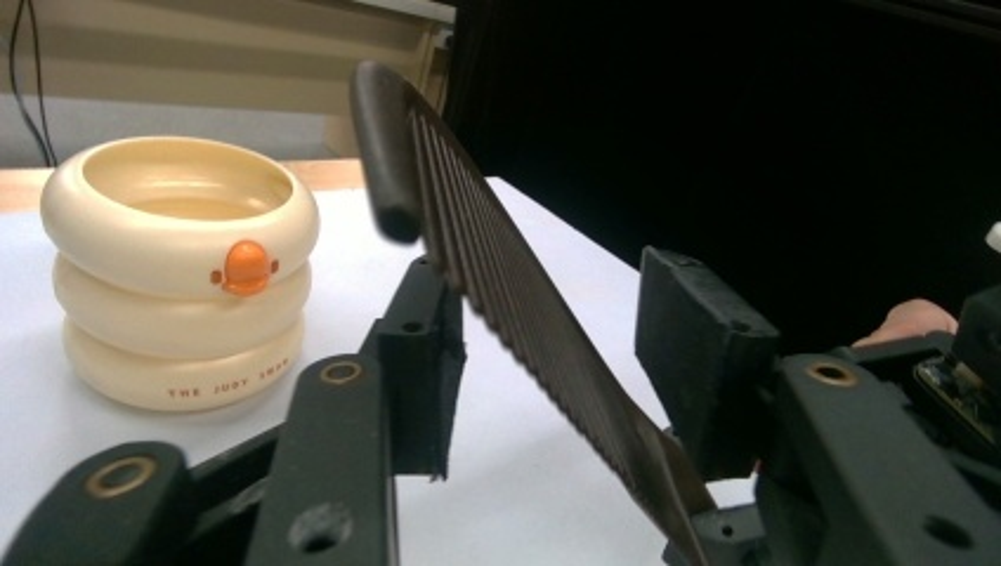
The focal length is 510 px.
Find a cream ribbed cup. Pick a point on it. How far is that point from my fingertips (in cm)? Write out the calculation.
Where the fingertips would meet: pixel (545, 292), depth ≈ 11.2 cm
Cream ribbed cup: pixel (147, 265), depth ≈ 18.6 cm
Forward = object depth - fingertip depth = 18.6 - 11.2 = 7.4 cm
Right of the fingertips ≈ -13.9 cm
Down from the fingertips ≈ -0.9 cm
Distance = √(forward² + right² + down²) = √(7.4² + (-13.9)² + (-0.9)²) = 15.8 cm
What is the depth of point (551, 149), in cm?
139.4
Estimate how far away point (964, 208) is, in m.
0.85
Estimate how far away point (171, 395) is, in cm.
21.9
